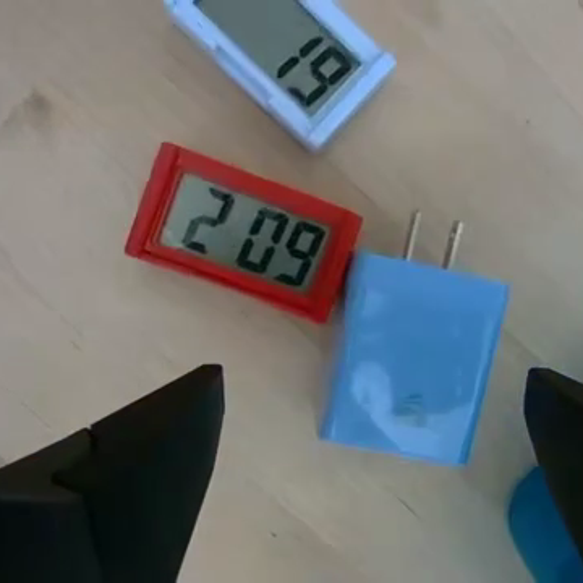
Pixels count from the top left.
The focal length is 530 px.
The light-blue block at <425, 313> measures 0.042 m across.
